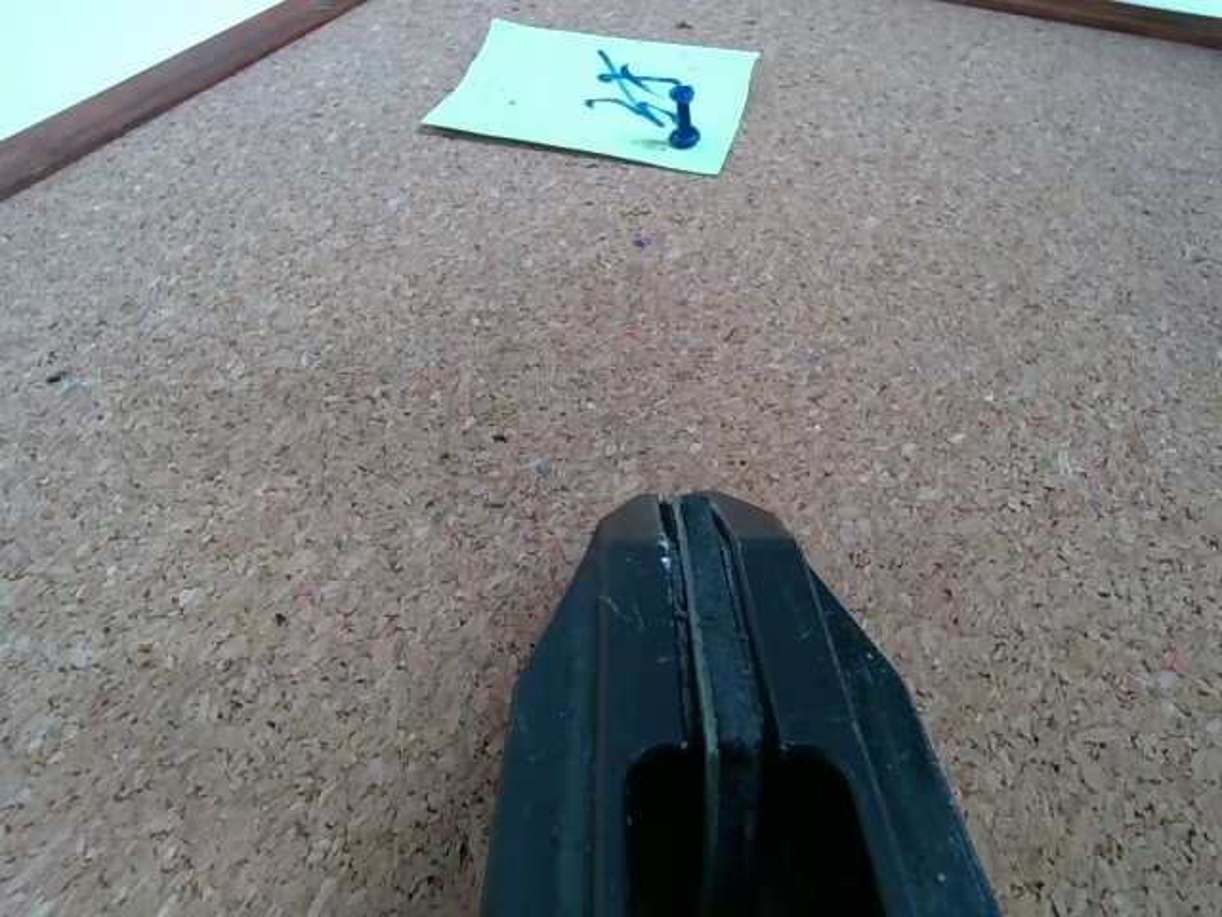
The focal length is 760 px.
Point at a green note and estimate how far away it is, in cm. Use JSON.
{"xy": [573, 86], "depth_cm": 19.6}
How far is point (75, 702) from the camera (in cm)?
9.3
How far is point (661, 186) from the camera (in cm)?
16.7
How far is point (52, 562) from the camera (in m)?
0.105
